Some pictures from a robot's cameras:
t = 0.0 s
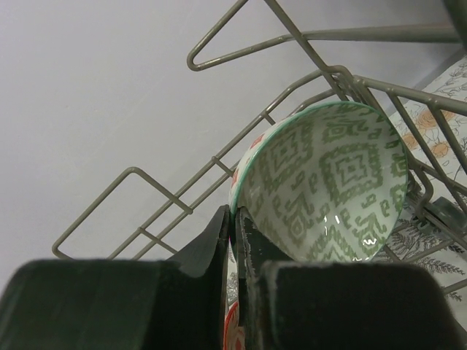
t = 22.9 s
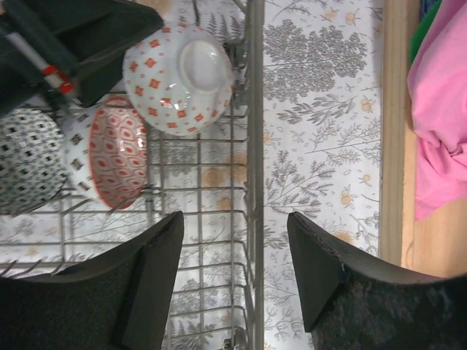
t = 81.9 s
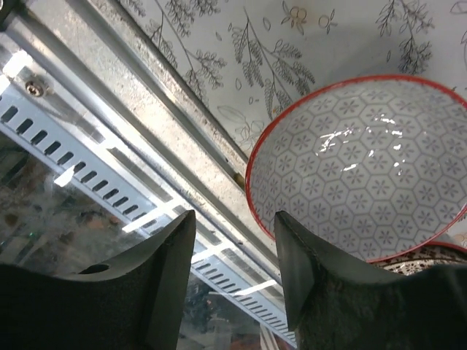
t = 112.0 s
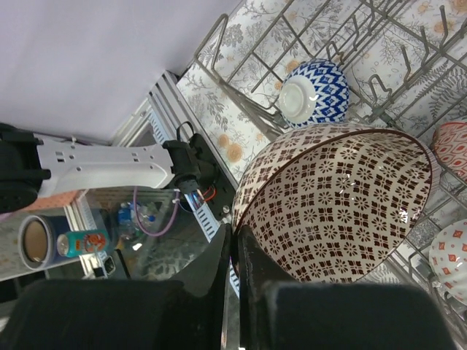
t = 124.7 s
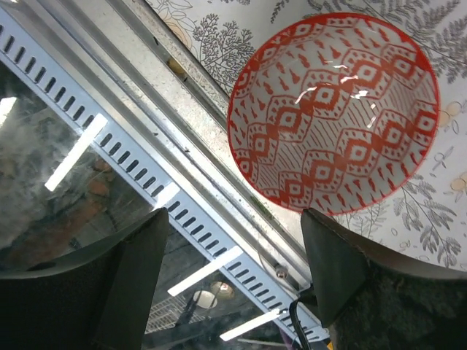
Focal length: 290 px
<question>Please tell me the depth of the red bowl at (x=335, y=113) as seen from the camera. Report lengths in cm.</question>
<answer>21 cm from the camera.</answer>
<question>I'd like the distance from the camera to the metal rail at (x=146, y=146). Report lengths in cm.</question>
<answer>About 26 cm from the camera.</answer>
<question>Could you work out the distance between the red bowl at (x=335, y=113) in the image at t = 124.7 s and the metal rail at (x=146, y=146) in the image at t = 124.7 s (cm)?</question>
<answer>About 16 cm.</answer>
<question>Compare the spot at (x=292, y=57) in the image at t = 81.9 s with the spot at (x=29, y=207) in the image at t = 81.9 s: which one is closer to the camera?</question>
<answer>That's the spot at (x=292, y=57) in the image at t = 81.9 s.</answer>
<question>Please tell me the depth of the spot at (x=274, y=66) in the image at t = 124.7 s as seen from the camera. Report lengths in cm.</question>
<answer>Its depth is about 20 cm.</answer>
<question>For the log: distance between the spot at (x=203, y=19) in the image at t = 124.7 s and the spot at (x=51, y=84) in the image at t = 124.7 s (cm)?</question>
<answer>approx 15 cm</answer>
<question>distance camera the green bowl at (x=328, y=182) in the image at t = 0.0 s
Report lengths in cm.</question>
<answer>Its depth is about 20 cm.</answer>
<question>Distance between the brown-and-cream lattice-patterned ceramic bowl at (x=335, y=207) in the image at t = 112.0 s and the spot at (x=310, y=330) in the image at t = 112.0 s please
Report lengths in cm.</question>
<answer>17 cm</answer>
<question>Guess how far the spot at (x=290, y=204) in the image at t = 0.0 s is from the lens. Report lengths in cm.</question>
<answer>It's 20 cm away.</answer>
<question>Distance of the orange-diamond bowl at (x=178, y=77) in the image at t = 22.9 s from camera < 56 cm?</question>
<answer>Yes</answer>
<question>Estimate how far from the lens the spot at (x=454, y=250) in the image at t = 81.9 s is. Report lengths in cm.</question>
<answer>Maybe 18 cm.</answer>
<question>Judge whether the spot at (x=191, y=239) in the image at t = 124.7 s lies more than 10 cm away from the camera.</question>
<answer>Yes</answer>
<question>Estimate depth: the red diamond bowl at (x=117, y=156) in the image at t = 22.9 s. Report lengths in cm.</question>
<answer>The red diamond bowl at (x=117, y=156) in the image at t = 22.9 s sits about 31 cm away.</answer>
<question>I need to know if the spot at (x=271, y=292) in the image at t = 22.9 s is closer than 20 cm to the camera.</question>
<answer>No</answer>
